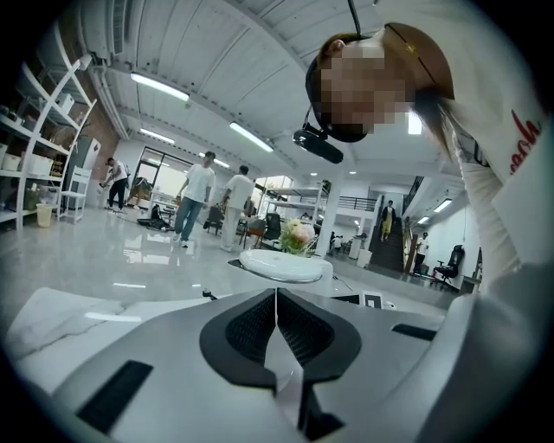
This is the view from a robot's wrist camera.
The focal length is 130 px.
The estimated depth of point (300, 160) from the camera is 379.8 cm.
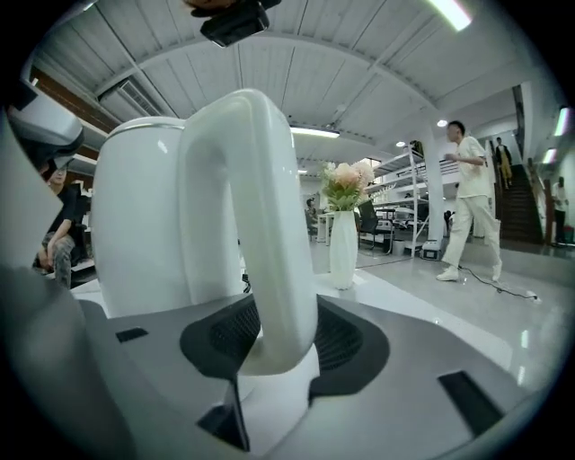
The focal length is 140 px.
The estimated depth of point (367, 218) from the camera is 225.4 cm.
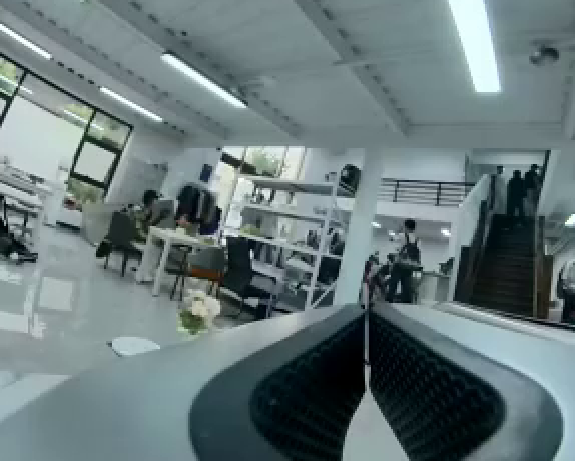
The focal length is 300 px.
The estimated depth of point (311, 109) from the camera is 399.3 cm.
